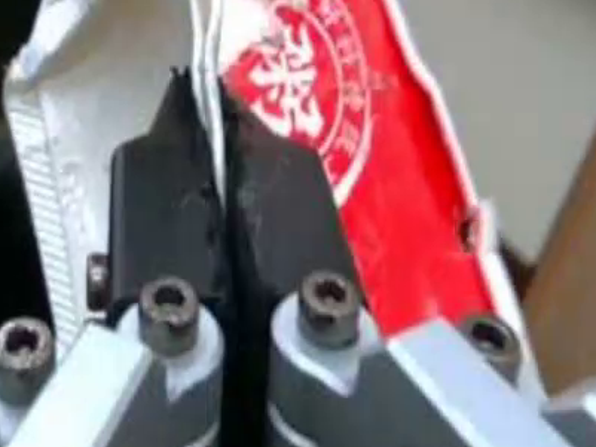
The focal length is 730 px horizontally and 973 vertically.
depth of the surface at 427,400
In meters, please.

The depth is 0.081 meters.

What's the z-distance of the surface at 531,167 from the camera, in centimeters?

The surface at 531,167 sits about 50.0 centimeters away.

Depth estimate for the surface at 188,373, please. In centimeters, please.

9.1 centimeters or so.

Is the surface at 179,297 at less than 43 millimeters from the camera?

No

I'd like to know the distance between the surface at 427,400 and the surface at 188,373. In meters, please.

Looks like 0.028 meters.

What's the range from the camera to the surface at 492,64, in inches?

Looks like 19.7 inches.

